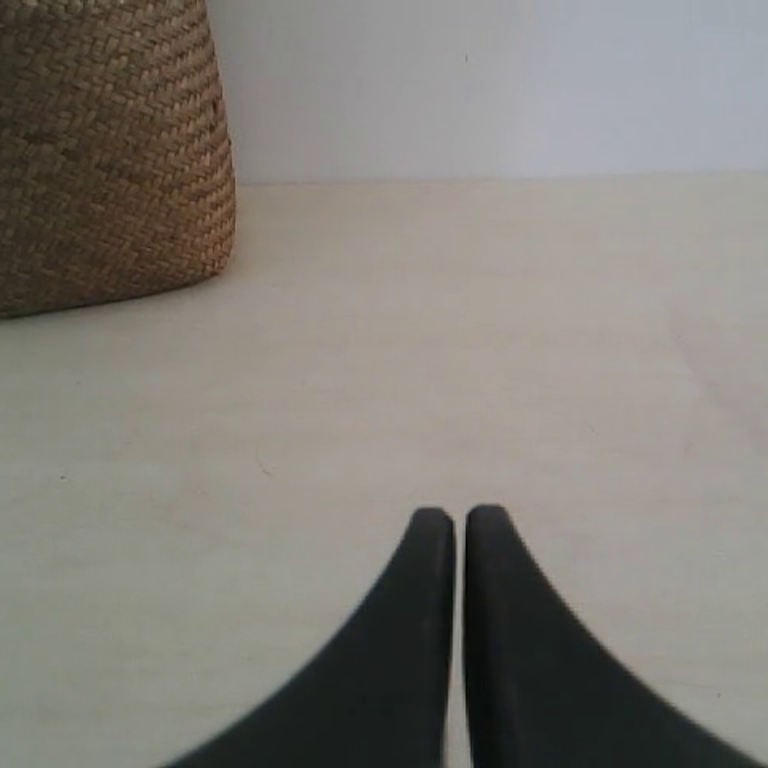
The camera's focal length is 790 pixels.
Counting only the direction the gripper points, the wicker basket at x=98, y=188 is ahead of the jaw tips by 37 cm.
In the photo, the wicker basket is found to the left of the gripper.
